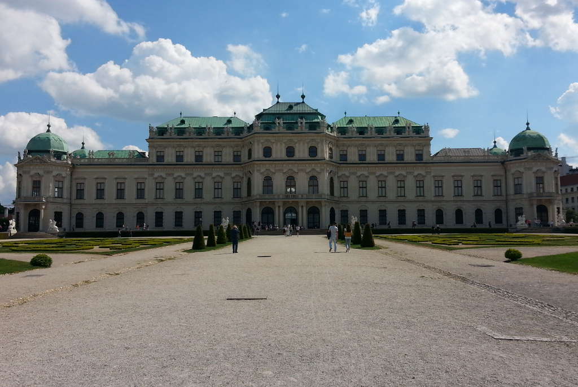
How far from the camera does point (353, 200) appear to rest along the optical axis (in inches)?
2702

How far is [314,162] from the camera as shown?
213ft

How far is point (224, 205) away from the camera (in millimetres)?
68500

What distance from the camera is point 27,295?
1195cm

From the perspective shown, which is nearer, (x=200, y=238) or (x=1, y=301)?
(x=1, y=301)

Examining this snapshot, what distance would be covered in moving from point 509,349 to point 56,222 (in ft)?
225

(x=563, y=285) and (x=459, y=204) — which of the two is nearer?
(x=563, y=285)

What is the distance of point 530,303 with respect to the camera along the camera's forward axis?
10289mm

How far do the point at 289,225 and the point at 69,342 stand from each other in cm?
4862

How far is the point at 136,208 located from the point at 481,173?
51.0 m

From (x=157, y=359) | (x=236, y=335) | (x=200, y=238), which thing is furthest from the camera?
(x=200, y=238)

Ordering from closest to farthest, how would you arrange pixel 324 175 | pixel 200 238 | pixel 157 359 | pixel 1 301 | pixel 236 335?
pixel 157 359 < pixel 236 335 < pixel 1 301 < pixel 200 238 < pixel 324 175

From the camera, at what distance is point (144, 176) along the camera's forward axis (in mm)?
68812

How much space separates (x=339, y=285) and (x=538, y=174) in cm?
6253

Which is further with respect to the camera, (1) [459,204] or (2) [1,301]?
(1) [459,204]

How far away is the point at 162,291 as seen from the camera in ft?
40.0

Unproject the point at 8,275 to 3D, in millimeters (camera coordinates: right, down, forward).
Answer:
(-9693, 2831, 16172)

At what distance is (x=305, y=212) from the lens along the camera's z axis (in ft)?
210

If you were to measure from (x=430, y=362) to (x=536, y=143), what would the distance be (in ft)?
231

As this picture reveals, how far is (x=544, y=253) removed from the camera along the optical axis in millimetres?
23484

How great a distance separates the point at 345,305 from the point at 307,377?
443 centimetres

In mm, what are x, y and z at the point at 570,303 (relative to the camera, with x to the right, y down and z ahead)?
(6131, 2398, 10188)

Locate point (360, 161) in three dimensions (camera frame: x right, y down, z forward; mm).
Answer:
(10575, -4681, 69250)
